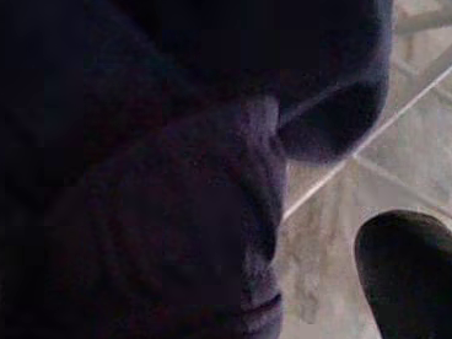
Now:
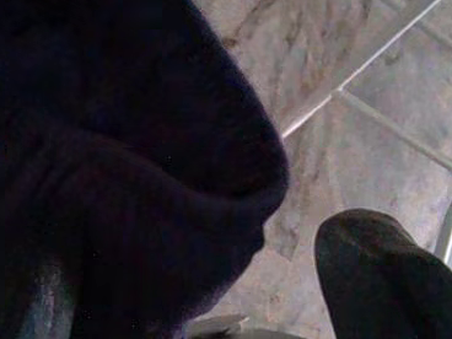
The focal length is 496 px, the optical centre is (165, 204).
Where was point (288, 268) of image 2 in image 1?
[310, 332]
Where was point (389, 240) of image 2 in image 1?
on the gripper
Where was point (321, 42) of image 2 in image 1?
hidden
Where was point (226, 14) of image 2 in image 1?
hidden
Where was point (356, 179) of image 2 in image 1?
hidden
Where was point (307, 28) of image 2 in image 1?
hidden
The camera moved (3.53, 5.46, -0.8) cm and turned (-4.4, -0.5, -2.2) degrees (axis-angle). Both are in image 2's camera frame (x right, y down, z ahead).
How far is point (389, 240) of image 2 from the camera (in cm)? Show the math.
Match in image 1: it moves with the camera, so can't triangulate
Depth: about 8.0 cm
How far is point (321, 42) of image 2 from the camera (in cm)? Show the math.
Match in image 1: hidden, so can't triangulate
Depth: about 97.6 cm
